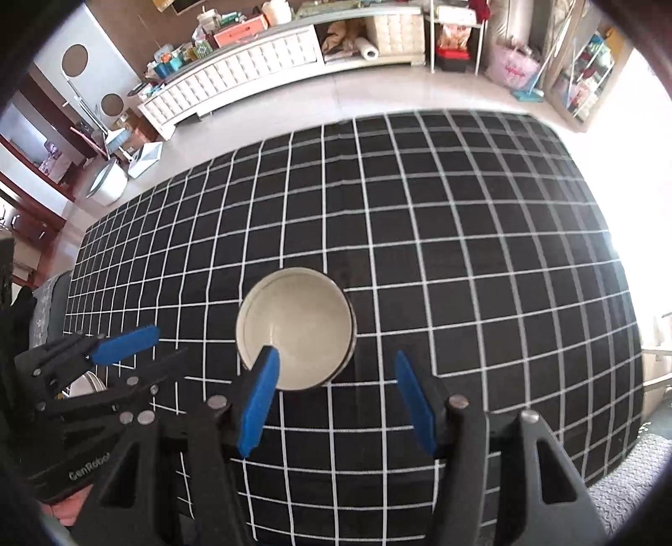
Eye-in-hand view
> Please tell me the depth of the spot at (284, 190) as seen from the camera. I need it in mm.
It's about 319 mm away.
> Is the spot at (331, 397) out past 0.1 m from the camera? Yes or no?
yes
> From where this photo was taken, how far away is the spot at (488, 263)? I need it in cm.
Looks like 24.0 cm.
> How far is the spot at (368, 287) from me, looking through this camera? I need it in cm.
The camera is 25.8 cm from the spot at (368, 287).
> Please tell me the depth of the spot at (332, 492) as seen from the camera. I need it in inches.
Depth: 7.8 in.
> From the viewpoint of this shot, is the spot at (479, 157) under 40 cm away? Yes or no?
yes
